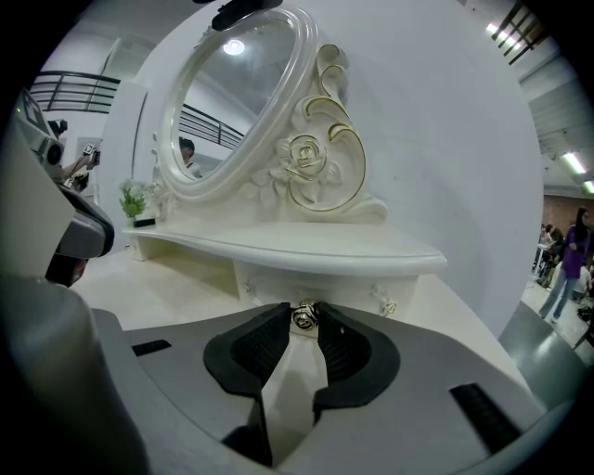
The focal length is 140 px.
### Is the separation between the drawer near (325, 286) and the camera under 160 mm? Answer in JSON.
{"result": true}

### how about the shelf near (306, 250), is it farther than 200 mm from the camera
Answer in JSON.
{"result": false}

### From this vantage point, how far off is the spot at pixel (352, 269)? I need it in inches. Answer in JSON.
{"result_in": 3}

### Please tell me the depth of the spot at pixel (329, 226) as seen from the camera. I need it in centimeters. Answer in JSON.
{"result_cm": 17}

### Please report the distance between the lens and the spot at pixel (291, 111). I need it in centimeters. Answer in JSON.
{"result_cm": 17}

